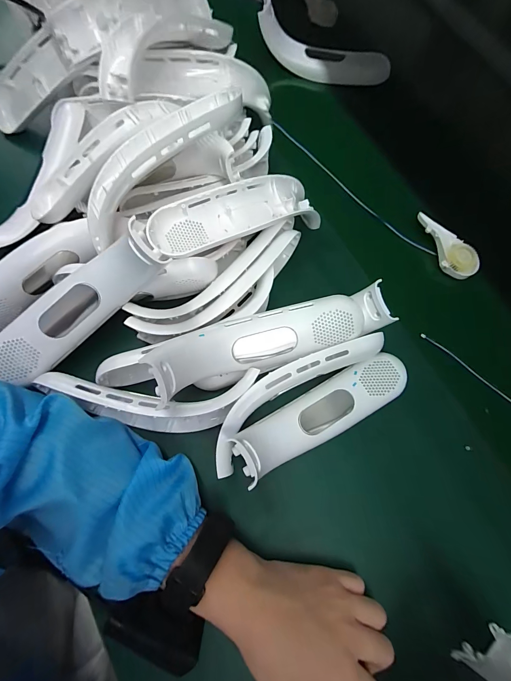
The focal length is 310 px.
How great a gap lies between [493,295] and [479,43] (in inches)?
18.38

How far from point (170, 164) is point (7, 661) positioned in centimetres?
46.0

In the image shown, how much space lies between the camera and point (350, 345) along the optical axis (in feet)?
0.938

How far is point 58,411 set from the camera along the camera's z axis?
0.243 m

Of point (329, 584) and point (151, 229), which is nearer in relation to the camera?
point (329, 584)

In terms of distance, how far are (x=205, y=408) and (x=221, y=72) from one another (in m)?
0.380

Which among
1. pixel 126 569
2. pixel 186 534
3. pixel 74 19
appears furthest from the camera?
pixel 74 19

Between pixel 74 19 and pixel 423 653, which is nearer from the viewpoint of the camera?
pixel 423 653

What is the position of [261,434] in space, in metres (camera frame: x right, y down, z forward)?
(0.006, 0.085, 0.278)

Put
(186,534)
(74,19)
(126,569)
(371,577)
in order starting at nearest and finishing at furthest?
1. (126,569)
2. (186,534)
3. (371,577)
4. (74,19)

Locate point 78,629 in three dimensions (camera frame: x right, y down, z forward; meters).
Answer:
(-0.184, 0.302, 0.310)

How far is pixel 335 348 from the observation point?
285 mm

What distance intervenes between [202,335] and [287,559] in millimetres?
207

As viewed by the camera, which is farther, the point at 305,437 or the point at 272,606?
the point at 305,437

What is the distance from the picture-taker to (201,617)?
21.0 cm

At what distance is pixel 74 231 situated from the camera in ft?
1.022

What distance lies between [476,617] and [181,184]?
18.61 inches

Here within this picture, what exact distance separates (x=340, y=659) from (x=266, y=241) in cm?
34.2

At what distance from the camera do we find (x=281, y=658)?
0.663 ft

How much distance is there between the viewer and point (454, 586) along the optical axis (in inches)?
10.30

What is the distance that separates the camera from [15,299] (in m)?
0.309

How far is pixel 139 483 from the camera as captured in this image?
0.227 m

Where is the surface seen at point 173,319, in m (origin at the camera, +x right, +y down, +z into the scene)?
(-0.078, -0.018, 0.299)
